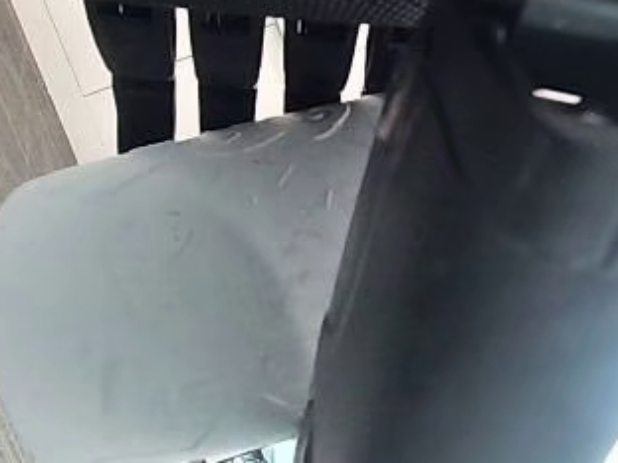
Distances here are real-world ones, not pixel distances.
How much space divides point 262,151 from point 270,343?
0.032 meters

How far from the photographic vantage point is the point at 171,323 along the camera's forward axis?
97 mm

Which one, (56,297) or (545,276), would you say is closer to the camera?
(545,276)

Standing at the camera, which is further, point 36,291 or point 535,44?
point 36,291

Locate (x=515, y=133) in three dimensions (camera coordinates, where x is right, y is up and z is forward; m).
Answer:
(0.016, 0.008, 0.045)

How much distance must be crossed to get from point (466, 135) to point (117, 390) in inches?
2.89

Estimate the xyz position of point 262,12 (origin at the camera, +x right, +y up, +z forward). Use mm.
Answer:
(-8, 37, 97)

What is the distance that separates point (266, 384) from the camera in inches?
3.71

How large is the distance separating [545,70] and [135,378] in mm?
76

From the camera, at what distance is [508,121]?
1.80 inches

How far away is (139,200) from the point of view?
10.2 centimetres

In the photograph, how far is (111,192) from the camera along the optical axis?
105 millimetres

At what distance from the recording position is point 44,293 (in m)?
0.102

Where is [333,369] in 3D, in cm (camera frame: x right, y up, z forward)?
(0.3, -1.5, 6.7)

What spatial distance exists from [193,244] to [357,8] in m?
0.045

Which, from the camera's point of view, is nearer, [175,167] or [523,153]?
[523,153]

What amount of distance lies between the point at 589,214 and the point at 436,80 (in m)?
0.017

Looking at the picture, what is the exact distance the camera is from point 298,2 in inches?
3.56

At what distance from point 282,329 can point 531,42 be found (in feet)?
0.189

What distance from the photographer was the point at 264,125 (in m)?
0.108

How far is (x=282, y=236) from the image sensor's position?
95mm
